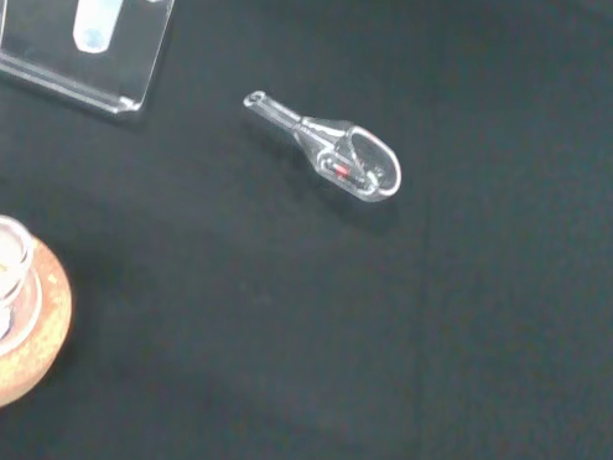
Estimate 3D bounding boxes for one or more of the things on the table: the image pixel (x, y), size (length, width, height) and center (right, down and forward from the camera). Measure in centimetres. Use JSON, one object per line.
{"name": "clear glass scoop", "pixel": [343, 153], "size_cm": [10.6, 3.2, 2.2], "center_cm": [0.9, -5.0, 46.3]}

